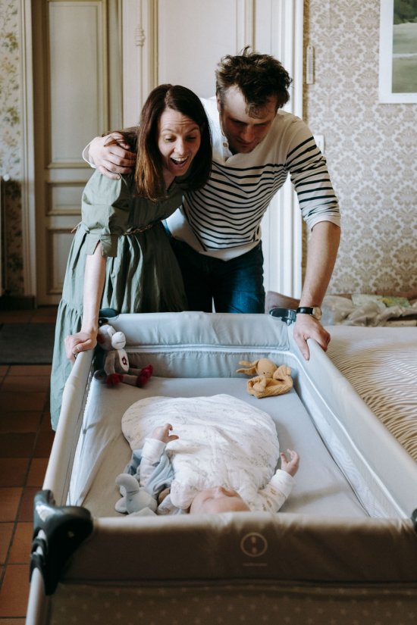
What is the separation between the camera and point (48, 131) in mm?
4621

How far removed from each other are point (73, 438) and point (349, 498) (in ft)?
1.50

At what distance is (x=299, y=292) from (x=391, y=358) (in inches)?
84.2

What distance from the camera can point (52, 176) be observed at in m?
4.67

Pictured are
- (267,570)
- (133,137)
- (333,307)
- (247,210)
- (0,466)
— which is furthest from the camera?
(333,307)

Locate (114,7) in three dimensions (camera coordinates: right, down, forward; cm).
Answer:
(-60, -193, 446)

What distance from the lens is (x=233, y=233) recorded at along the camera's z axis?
192cm

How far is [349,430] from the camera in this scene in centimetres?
117

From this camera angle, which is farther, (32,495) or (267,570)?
(32,495)

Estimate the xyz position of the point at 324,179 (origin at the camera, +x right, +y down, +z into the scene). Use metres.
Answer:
(0.30, -0.34, 1.80)

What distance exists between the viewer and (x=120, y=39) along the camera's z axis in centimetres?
447

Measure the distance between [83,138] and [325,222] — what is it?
318cm

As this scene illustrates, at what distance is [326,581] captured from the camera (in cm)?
80

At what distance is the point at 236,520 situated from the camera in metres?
0.78

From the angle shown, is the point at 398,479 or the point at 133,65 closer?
the point at 398,479

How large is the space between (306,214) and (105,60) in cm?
312

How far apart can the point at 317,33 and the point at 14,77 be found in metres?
1.99

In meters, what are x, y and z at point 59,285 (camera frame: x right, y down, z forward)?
(-1.01, -0.18, 4.78)

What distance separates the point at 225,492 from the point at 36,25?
416 cm

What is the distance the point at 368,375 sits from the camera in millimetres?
1503

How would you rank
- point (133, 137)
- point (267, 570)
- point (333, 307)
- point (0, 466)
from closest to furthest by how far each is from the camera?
point (267, 570) → point (133, 137) → point (0, 466) → point (333, 307)

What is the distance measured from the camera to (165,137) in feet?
4.97

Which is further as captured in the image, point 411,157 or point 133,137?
point 411,157
